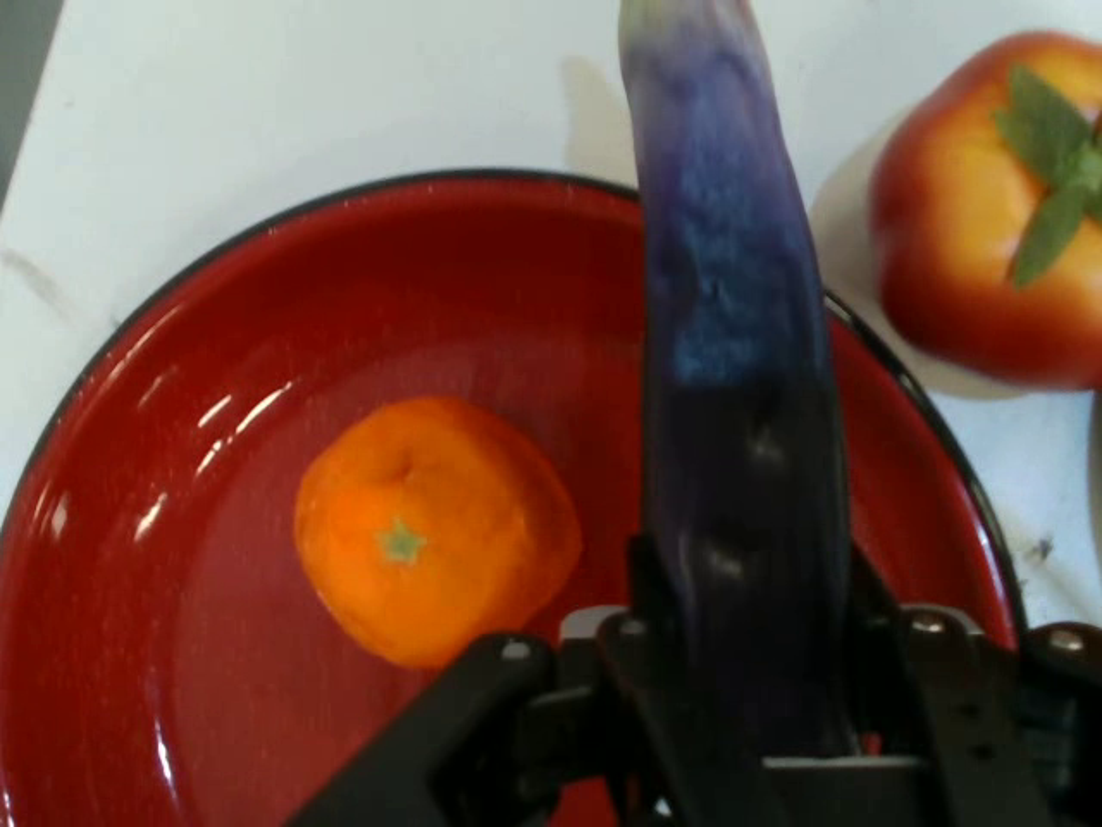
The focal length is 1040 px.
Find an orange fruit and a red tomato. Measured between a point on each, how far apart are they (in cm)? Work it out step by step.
Orange fruit: pixel (433, 526), depth ≈ 23.5 cm
Red tomato: pixel (992, 207), depth ≈ 21.0 cm
Difference across the image ≈ 13.3 cm
Depth difference = 23.5 − 21.0 = 2.5 cm
Straight-line distance = √(difference across the image² + depth difference²) = √(13.3² + 2.5²) = 13.5 cm
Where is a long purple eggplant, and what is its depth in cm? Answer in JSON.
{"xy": [730, 379], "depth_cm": 15.9}
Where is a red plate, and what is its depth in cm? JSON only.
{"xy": [190, 584], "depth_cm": 28.7}
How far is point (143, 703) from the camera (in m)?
0.283
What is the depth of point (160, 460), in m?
0.282
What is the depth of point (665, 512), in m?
0.162
